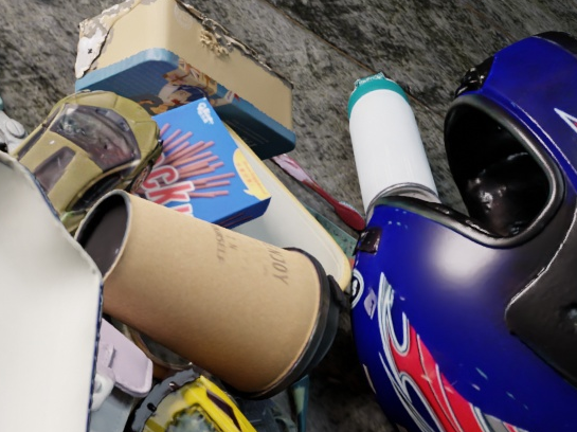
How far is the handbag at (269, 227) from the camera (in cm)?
64.6
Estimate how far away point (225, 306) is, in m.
0.490
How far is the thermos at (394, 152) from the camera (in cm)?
92.5
